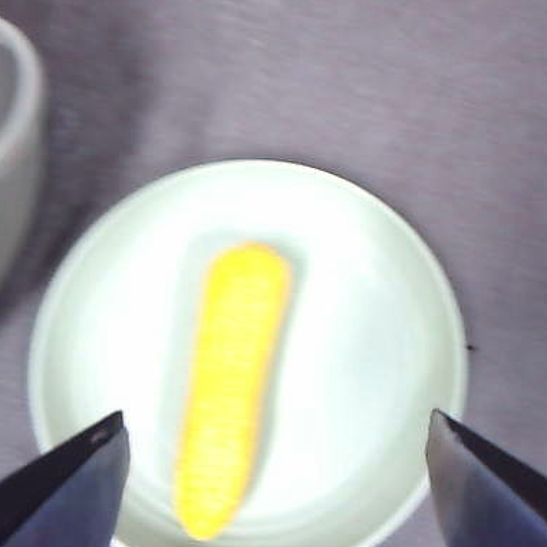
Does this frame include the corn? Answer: yes
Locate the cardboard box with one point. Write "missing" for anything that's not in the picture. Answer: missing
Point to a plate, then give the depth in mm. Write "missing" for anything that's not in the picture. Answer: (384, 319), 326 mm
